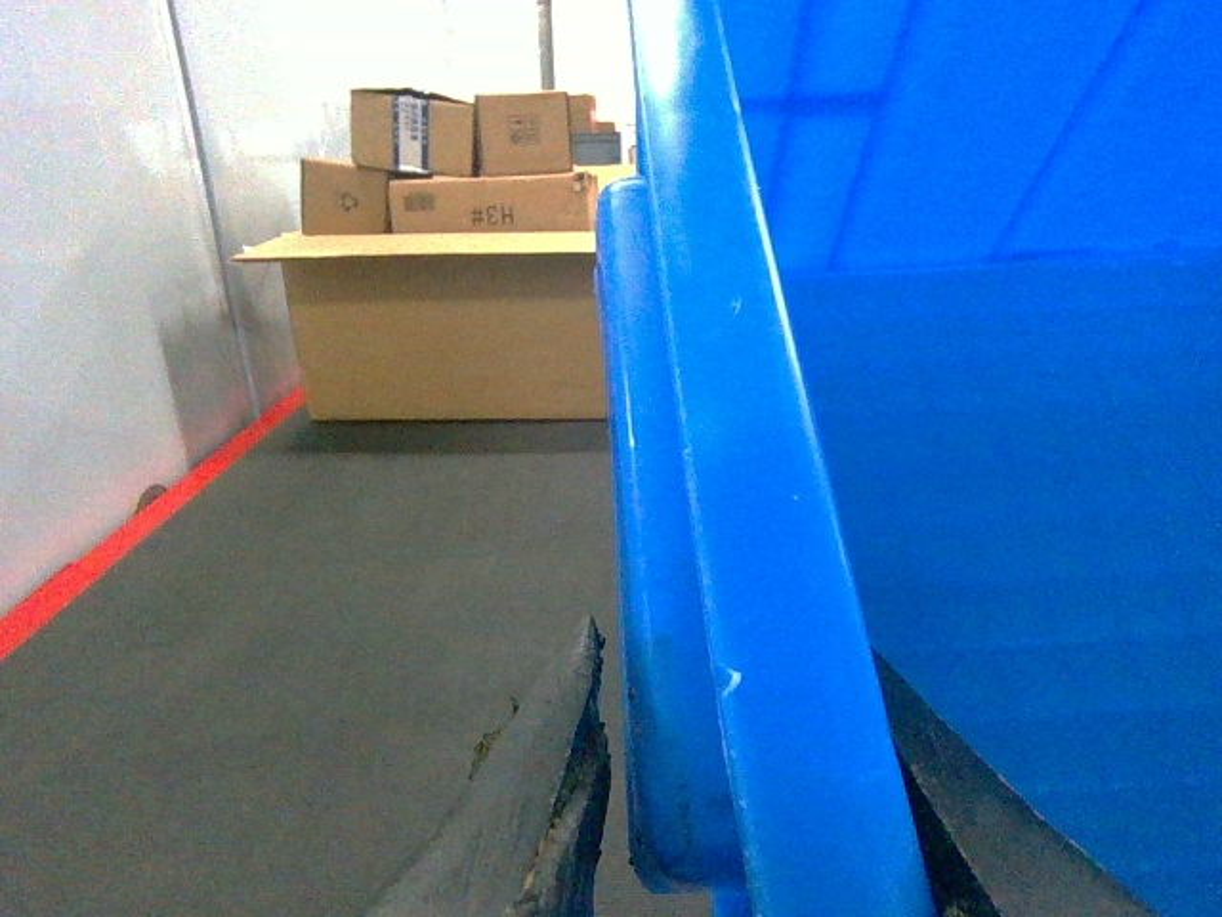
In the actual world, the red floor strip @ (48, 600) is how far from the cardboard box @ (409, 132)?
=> Approximately 67.4 cm.
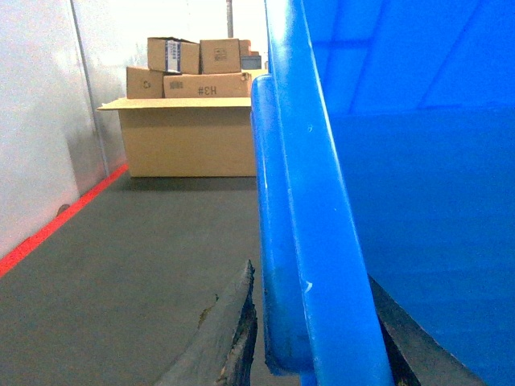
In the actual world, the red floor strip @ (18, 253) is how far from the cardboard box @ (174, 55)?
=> Approximately 67.9 cm.
